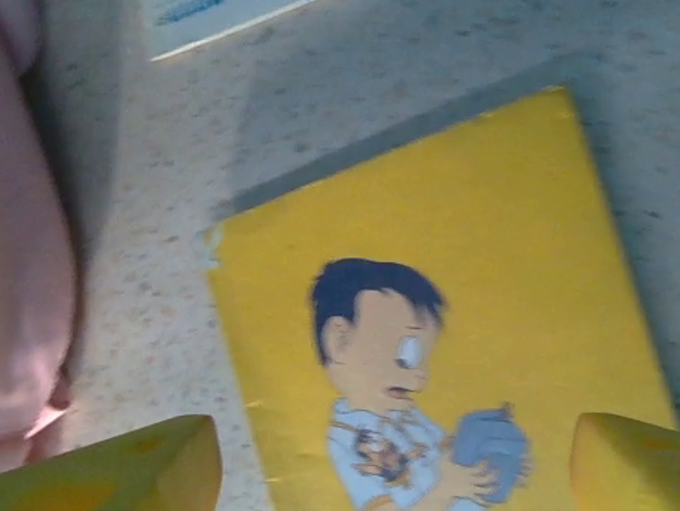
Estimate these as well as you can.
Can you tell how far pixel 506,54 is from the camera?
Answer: I'd say 6.6 inches.
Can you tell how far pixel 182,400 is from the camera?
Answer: I'd say 10.1 inches.
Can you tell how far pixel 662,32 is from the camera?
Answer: I'd say 5.8 inches.
